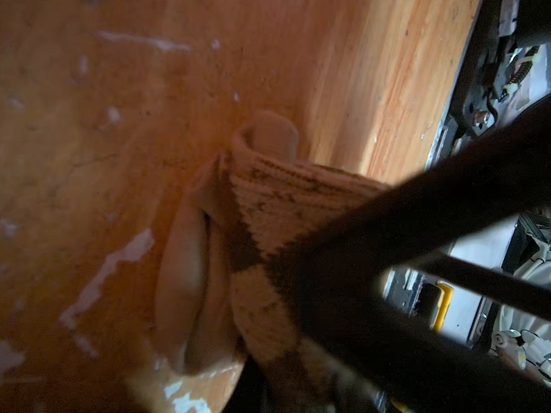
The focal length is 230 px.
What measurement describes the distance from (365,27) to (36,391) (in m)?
0.166

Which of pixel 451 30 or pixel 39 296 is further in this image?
pixel 451 30

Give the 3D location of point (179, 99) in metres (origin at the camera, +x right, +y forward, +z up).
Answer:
(-0.028, 0.070, 0.030)

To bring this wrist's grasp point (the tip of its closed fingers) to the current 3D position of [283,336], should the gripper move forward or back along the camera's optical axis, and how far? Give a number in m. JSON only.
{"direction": "back", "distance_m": 0.035}

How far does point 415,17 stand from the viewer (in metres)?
0.116

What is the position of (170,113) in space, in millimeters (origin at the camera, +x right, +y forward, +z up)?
(-30, 70, 26)

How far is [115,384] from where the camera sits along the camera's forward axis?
83 millimetres

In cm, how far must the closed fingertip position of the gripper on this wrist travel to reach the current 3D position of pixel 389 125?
11.4

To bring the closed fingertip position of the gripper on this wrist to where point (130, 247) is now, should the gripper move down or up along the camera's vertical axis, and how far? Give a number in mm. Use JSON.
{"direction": "up", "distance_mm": 36}

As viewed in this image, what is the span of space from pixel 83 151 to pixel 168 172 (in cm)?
2.0

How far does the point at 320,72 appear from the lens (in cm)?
9.4

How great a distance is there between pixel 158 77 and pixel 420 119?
0.152m

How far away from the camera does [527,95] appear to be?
248 mm

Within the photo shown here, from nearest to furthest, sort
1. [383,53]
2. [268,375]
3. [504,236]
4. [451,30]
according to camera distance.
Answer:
[268,375] < [383,53] < [451,30] < [504,236]

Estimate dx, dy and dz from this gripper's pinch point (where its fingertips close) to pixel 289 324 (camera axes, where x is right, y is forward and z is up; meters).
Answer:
(-0.004, -0.036, 0.020)

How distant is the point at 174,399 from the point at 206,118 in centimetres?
10.1

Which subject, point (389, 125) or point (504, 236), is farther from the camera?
point (504, 236)

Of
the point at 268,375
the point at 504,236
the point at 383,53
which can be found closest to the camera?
the point at 268,375

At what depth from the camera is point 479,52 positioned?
15.8 centimetres

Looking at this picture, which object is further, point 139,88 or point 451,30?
point 451,30

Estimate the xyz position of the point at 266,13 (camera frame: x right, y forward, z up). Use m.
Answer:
(-0.003, 0.076, 0.060)

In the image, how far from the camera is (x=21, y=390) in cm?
7.0

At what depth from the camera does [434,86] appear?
144 millimetres

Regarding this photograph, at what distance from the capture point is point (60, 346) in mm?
72

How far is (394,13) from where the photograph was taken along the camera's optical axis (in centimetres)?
10.7

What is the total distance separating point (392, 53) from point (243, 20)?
0.275 feet

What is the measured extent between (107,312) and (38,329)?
0.047 feet
